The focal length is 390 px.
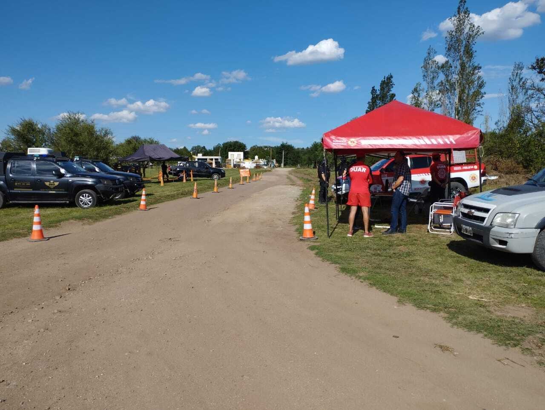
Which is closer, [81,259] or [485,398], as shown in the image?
[485,398]

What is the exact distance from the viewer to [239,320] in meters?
4.69

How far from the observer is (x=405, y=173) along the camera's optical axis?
9359 mm

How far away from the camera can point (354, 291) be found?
5750 millimetres

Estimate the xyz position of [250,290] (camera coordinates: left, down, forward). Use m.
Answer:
(0.33, 1.27, 5.82)

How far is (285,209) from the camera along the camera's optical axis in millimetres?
15719

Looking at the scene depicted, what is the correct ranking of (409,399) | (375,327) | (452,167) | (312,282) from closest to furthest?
(409,399) < (375,327) < (312,282) < (452,167)

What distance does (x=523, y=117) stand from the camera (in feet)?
80.9

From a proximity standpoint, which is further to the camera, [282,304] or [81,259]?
[81,259]

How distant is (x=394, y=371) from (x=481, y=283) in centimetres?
327

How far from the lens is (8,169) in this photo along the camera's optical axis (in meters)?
14.6

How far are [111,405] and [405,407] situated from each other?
2.27 m

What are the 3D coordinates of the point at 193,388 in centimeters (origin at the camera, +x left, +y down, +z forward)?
(66, 154, 328)

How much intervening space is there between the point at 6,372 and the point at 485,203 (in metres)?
7.31

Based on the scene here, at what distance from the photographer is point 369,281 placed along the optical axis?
6195mm

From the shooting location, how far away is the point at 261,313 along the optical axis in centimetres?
492

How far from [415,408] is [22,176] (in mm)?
15796

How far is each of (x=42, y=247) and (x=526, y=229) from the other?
9.65 m

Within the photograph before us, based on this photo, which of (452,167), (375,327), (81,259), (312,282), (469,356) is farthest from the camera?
(452,167)

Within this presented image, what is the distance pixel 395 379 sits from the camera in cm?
339

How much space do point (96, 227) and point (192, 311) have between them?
769cm

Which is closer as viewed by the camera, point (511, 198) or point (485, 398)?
point (485, 398)

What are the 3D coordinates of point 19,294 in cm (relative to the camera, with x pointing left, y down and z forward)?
(366, 129, 566)
